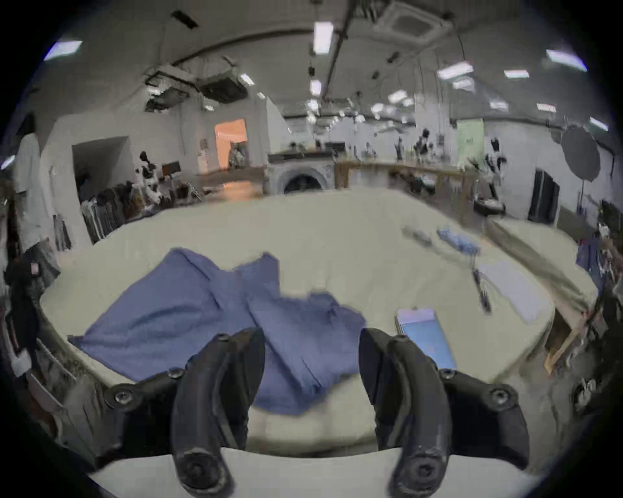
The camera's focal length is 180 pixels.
[request] Which of the two, the spot at pixel [447, 116] or the spot at pixel [312, 309], is further from the camera? Tell me briefly.
[reply] That would be the spot at pixel [447, 116].
[request] I need to know which is nearer the camera, the spot at pixel [441, 259] or the spot at pixel [417, 184]. Tell me briefly.
[reply] I'd say the spot at pixel [441, 259].
[request] The spot at pixel [184, 264] and the spot at pixel [225, 97]: how much farther off is the second one (mm)? Tell me briefly.
[reply] About 3712 millimetres.
[request] Is the camera more than 97 millimetres away from the spot at pixel [180, 345]? (yes/no)
[reply] Yes.
[request] Roughly how far is the spot at pixel [447, 116] from the spot at pixel [184, 264] in the actual scene (mm)? Tell me briefly.
[reply] Roughly 7854 millimetres in a straight line.
